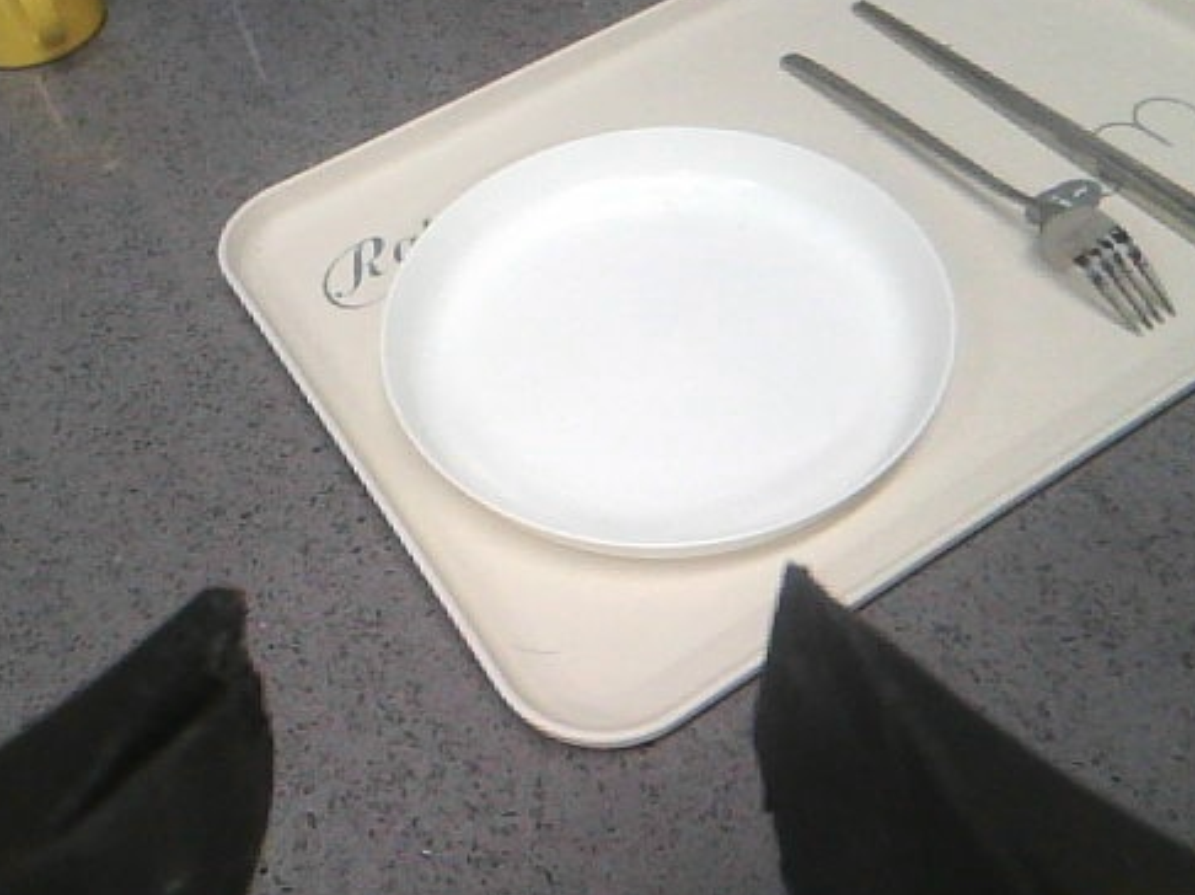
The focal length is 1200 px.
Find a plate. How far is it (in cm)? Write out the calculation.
Position in the image: (665, 343)
Edge pixels: (382, 341), (952, 341)
Span in the image = 952 − 382 = 570 px
True span ≈ 18.2 cm
Distance = focal length × true span ÷ span in the image = 1200 × 18.2 ÷ 570 = 38.3 cm
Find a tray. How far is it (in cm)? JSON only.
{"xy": [601, 645], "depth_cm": 34.0}
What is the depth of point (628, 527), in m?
0.360
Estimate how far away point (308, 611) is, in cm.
35.9
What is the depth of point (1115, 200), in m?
0.427
